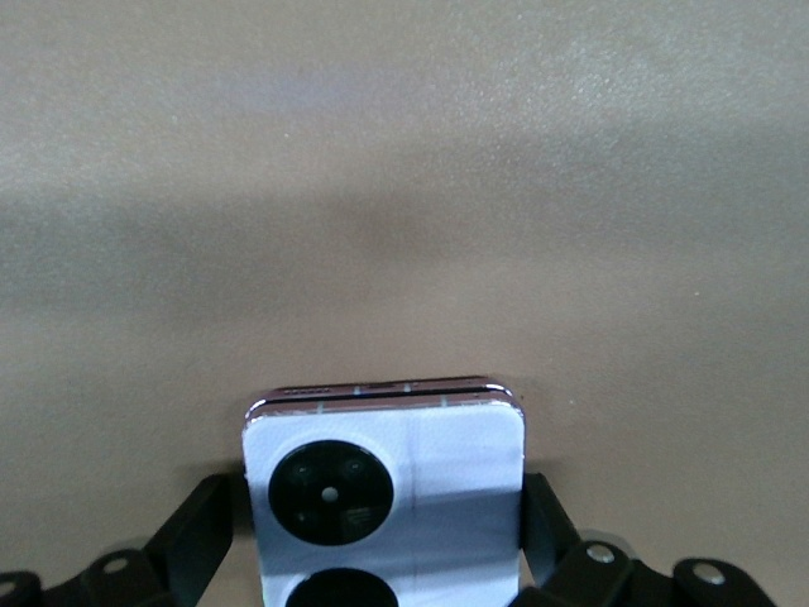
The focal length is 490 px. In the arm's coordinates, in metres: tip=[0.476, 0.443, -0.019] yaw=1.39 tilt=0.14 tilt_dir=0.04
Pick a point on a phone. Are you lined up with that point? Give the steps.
Phone: at (386, 486)
Going straight down, the gripper lands at: (375, 483)
Error right in the image ≈ 0.004 m
Error up in the image ≈ 0.022 m
Image right, in the arm's axes = (cos(yaw), sin(yaw)) = (cos(1.39), sin(1.39)) = (0.180, 0.984)
Image up, in the arm's axes = (-sin(yaw), cos(yaw)) = (-0.984, 0.180)
Move = error right · image right + error up · image up = 0.004 · (0.180, 0.984) + 0.022 · (-0.984, 0.180) = (-0.021, 0.008) m
Target = tip + move = (0.476, 0.443) + (-0.021, 0.008) = (0.455, 0.451) m
Length of the move = √((-0.021)² + 0.008²) = 0.022 m
Lined up (within 0.02 m)? 0.022 ≥ 0.02, so no
